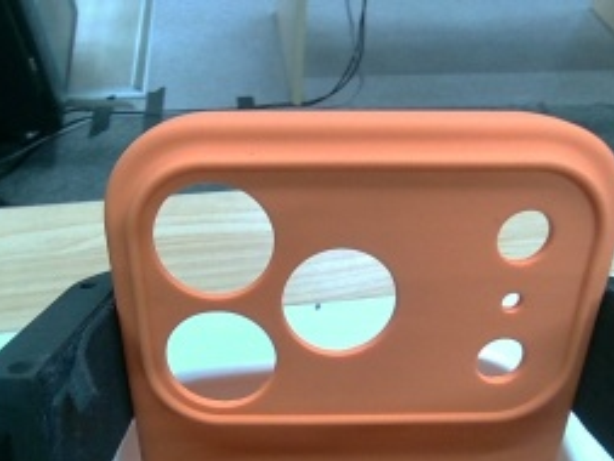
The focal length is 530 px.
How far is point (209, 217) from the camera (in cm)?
30.6
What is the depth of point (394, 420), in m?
0.089
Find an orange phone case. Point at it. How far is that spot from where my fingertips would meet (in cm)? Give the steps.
Where the fingertips would meet: pixel (340, 300), depth ≈ 11.2 cm
Orange phone case: pixel (362, 365), depth ≈ 8.5 cm
Ahead = object depth - fingertip depth = 8.5 - 11.2 = -2.7 cm
Right of the fingertips ≈ 0.1 cm
Down from the fingertips ≈ 1.0 cm
Straight-line distance = √(ahead² + right² + down²) = √((-2.7)² + 0.1² + 1.0²) = 2.9 cm
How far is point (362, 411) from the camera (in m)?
0.088
